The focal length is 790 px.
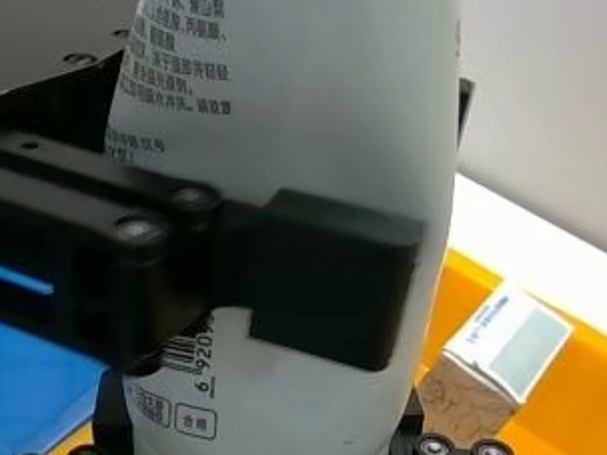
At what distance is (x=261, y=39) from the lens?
9.7 cm

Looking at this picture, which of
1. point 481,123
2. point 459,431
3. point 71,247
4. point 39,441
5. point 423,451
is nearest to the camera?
point 71,247

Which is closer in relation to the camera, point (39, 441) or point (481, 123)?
point (39, 441)

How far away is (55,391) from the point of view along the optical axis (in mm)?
364

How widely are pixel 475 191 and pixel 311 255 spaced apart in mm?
479

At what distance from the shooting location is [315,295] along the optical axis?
10.8cm

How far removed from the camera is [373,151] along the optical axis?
0.339ft

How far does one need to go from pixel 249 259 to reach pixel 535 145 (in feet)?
1.53

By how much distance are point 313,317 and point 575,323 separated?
28.6 cm

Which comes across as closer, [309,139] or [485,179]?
[309,139]

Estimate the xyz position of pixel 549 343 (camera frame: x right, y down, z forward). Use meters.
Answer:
(0.093, 0.045, 0.305)

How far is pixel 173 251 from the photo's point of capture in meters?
0.10

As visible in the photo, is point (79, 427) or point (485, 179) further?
point (485, 179)

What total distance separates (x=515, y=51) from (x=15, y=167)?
18.68 inches

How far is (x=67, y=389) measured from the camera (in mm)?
367

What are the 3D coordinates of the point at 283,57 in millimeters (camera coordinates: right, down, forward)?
(-3, -20, 97)

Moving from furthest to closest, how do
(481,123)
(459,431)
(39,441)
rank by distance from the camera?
(481,123) → (459,431) → (39,441)

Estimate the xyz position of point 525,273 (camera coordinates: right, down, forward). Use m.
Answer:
(0.137, 0.030, 0.503)

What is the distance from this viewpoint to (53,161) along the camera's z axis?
0.315 ft

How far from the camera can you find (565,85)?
0.52 meters

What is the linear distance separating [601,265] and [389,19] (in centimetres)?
47.3

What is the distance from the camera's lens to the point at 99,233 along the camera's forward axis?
3.30 inches
